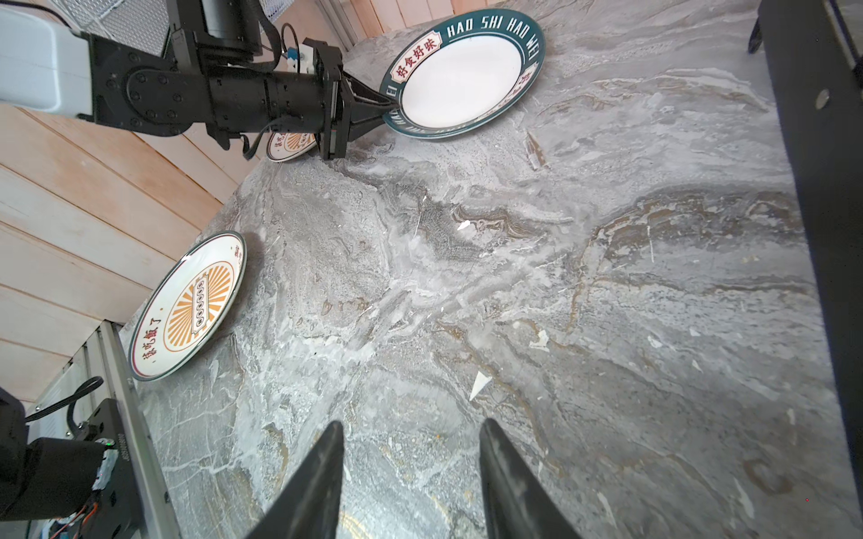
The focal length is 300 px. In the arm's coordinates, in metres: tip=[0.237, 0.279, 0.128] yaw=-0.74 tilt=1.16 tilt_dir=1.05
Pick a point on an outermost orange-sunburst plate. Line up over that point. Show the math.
Outermost orange-sunburst plate: at (187, 307)
Going straight down, the gripper lands at: (494, 466)
Error right in the picture ≈ -0.388 m
Error up in the picture ≈ 0.191 m
Picture right, in the arm's axes = (cos(yaw), sin(yaw)) = (cos(-0.74), sin(-0.74)) = (0.738, -0.674)
Picture up, in the arm's axes = (-sin(yaw), cos(yaw)) = (0.674, 0.738)
Move = error right * picture right + error up * picture up = -0.388 * (0.738, -0.674) + 0.191 * (0.674, 0.738) = (-0.158, 0.402) m
Goal = tip + move = (0.237, 0.279) + (-0.158, 0.402) = (0.079, 0.681) m
Length of the move = sqrt((-0.158)^2 + 0.402^2) = 0.432 m
Lined up before the move (within 0.02 m)? 0.432 >= 0.02, so no
